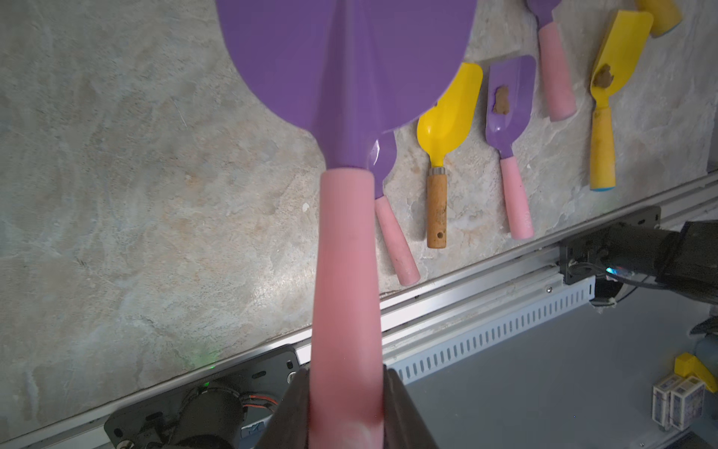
(1) Which one is closer to the lens, the bench at column 117, row 156 or the trowel at column 346, row 78, in this image? Tell me briefly.
Solution: The trowel.
(2) Which one is closer to the lens, the surface at column 560, row 225 or the surface at column 269, row 294, in this image? Tell me briefly.
Solution: The surface at column 269, row 294.
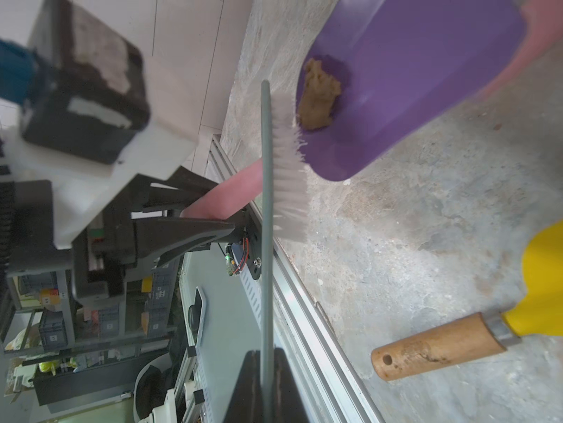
(3) Which one is closer to the lens, the surface at column 94, row 159 or the surface at column 180, row 202, in this image? Tell me briefly.
Solution: The surface at column 94, row 159.
(4) Which one is closer to the lens, the surface at column 376, row 238 or the surface at column 492, row 378, in this image? Tell me briefly.
Solution: The surface at column 492, row 378.
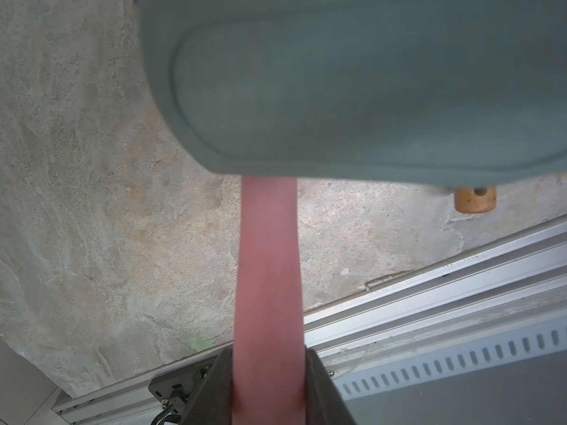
(5) Which one is closer to the lens, the surface at column 134, row 243 or the surface at column 240, row 334, in this image? Tell me briefly.
Solution: The surface at column 240, row 334.
(6) Which one is closer to the lens, the surface at column 376, row 355 or the surface at column 422, row 192, in this image? Tell me briefly.
Solution: The surface at column 422, row 192.
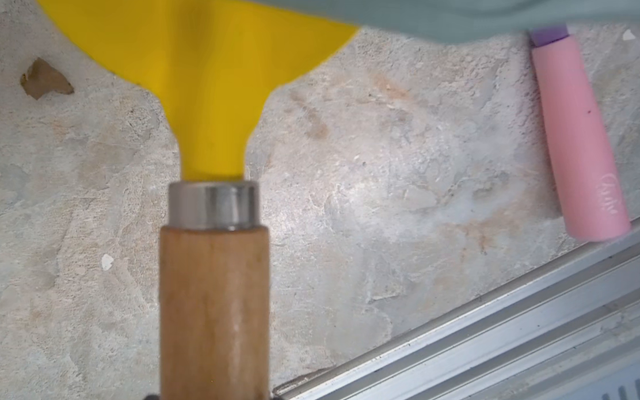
(7) Which one is closer to the lens, the surface at column 11, row 30 or the surface at column 30, row 378, in this image? Tell me briefly.
Solution: The surface at column 11, row 30.
